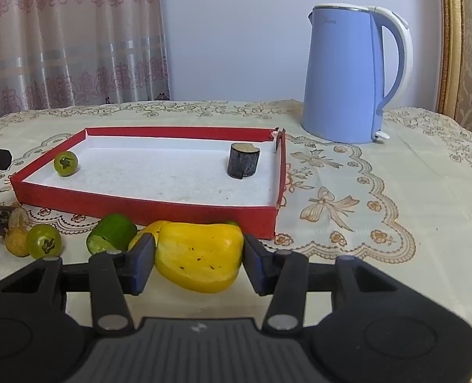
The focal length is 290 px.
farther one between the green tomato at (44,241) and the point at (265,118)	point at (265,118)
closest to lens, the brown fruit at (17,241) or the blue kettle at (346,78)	brown fruit
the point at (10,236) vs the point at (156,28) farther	point at (156,28)
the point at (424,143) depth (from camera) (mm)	462
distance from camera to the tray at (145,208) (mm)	248
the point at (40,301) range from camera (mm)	55
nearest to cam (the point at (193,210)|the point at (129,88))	point at (193,210)
